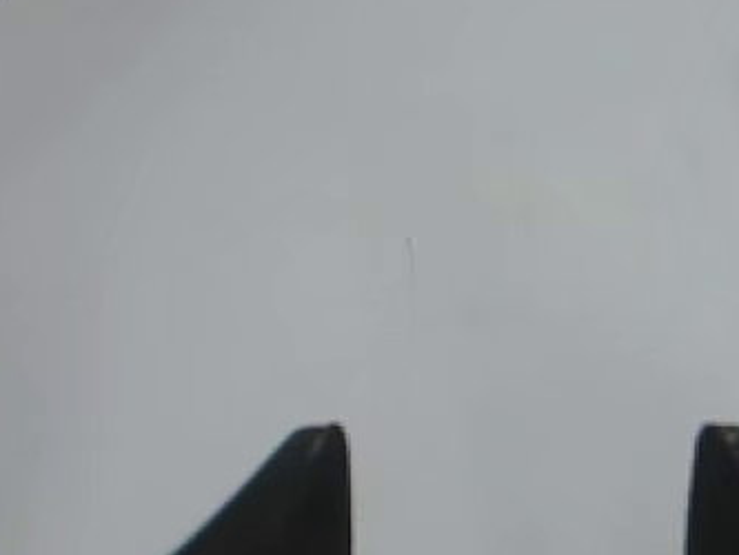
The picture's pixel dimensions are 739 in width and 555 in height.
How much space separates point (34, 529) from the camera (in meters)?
0.417

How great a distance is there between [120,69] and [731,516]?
54.0cm

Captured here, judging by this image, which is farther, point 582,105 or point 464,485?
point 582,105

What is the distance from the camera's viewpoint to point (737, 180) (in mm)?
492

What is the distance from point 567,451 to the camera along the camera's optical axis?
1.345 feet

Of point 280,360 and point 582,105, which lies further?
point 582,105

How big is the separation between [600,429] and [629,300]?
0.065 meters

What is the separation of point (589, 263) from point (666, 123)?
0.101 metres

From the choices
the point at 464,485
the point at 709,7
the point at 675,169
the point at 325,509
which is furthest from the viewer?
the point at 709,7

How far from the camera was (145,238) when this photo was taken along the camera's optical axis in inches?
20.02

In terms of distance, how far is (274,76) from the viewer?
577 millimetres

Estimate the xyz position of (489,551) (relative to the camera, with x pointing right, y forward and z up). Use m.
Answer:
(0.042, 0.388, -0.096)

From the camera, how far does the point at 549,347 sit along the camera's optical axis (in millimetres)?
442

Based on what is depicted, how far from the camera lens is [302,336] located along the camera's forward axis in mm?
461

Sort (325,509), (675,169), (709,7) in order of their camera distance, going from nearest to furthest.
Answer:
(325,509) → (675,169) → (709,7)

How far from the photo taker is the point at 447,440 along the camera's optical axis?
0.419 meters

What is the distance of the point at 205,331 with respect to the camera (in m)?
0.469

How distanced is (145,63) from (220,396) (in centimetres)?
22.8

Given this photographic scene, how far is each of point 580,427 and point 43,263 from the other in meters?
0.249

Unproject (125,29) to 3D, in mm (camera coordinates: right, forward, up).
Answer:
(-134, 616, 137)

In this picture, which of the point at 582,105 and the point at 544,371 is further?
the point at 582,105

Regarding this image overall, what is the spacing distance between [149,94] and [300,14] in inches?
3.83

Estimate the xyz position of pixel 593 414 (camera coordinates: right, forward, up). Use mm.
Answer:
(86, 419, -53)
